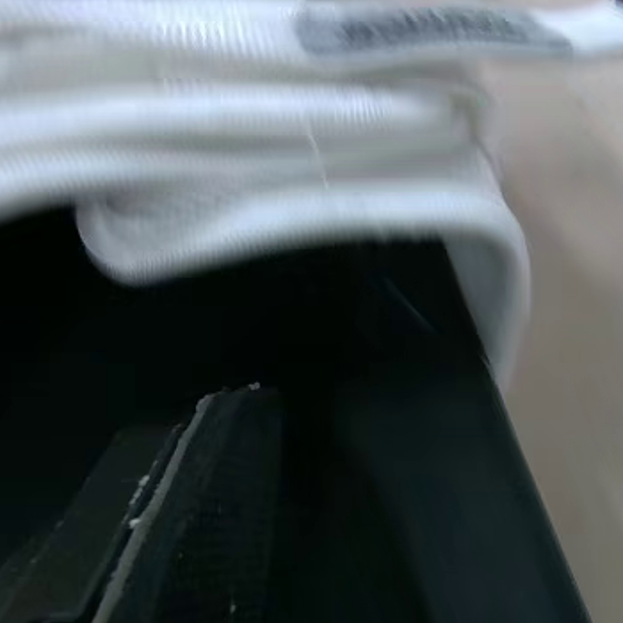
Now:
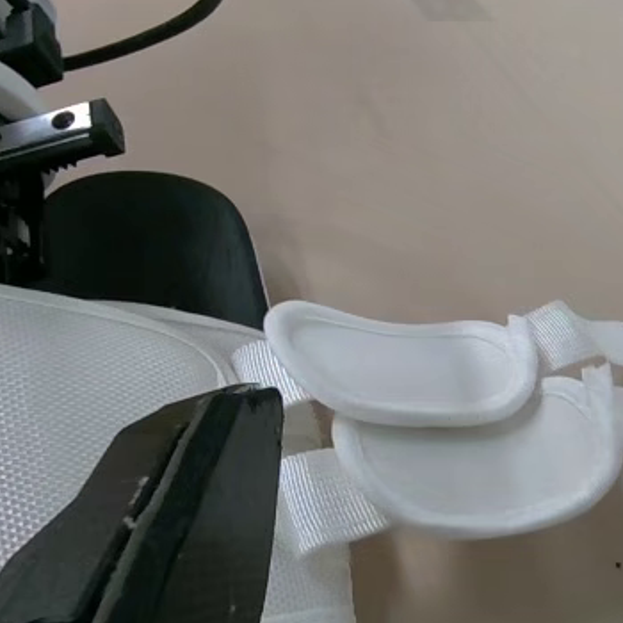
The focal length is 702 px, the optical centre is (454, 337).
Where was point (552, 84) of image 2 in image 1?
out of view
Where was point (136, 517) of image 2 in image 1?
on the gripper
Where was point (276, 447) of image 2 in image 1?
on the gripper
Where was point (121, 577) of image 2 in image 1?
on the gripper
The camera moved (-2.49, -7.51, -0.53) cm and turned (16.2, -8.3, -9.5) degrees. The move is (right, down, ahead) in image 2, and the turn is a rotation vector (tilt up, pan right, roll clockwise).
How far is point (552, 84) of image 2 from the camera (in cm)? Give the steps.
Same point in image 1: out of view, so can't triangulate
Estimated depth ≈ 44.3 cm
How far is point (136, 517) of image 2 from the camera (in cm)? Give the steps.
Same point in image 1: it moves with the camera, so can't triangulate
Estimated depth ≈ 6.2 cm
